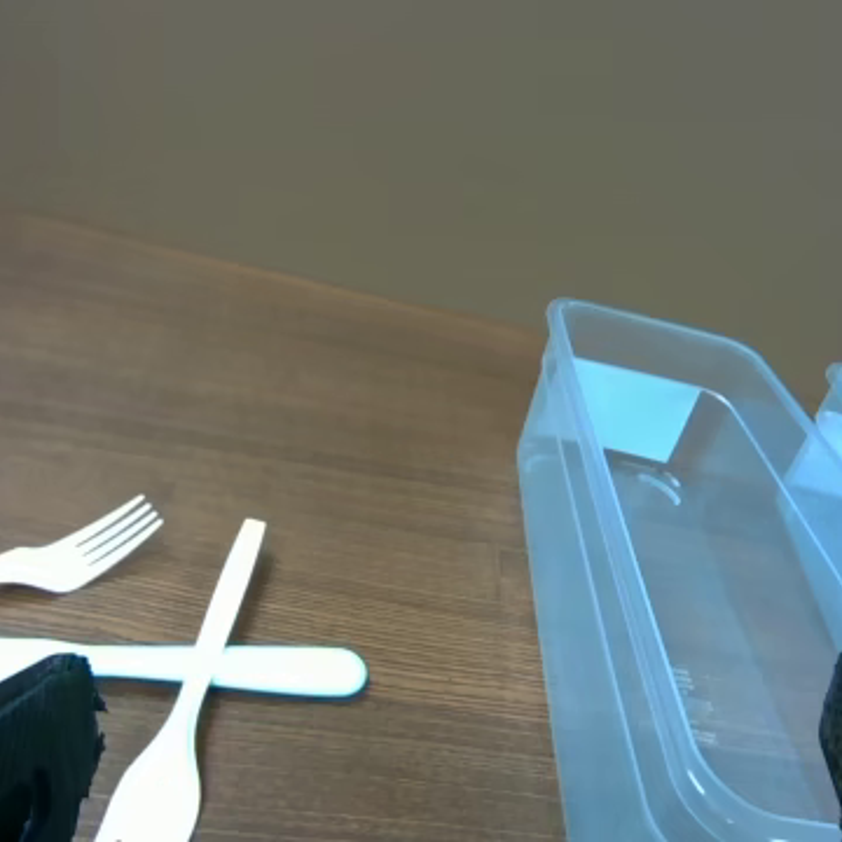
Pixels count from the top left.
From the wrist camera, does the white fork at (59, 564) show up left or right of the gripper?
Left.

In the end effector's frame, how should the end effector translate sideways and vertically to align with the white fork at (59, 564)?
6.4 inches to the left, 4.4 inches down.

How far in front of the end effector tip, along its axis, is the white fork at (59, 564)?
6.9 inches.

